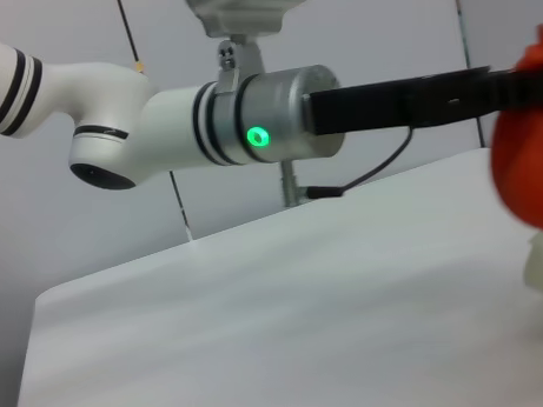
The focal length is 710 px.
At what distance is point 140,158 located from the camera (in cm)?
51.7

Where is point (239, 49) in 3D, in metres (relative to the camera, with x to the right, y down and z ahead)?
(-0.021, -0.101, 0.468)

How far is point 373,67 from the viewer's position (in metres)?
0.900

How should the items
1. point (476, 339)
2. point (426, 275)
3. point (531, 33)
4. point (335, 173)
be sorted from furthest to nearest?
point (335, 173), point (531, 33), point (426, 275), point (476, 339)

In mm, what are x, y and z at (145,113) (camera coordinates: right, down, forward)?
(-91, -65, 516)

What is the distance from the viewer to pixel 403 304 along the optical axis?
56.6cm

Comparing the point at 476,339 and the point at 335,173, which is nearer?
the point at 476,339

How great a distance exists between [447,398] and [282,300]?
0.745 feet

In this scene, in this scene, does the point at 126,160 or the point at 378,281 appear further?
the point at 378,281

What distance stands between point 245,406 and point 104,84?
0.250 metres

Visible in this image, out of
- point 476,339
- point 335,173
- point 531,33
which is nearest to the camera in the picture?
point 476,339

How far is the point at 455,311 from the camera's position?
533 mm

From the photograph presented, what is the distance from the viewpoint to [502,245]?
62.7 centimetres

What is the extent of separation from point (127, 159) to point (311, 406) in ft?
0.713

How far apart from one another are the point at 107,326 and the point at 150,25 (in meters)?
0.354

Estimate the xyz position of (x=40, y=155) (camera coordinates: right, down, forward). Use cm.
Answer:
(-26.7, -5.5, 82.8)

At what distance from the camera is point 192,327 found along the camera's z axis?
0.625 metres

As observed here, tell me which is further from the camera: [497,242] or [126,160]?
[497,242]

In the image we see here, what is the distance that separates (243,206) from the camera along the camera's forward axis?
2.960 feet

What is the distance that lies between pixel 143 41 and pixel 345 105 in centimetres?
47.6

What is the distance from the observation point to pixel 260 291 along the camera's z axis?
666mm

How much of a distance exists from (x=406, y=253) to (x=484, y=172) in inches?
9.23

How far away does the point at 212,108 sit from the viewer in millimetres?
472
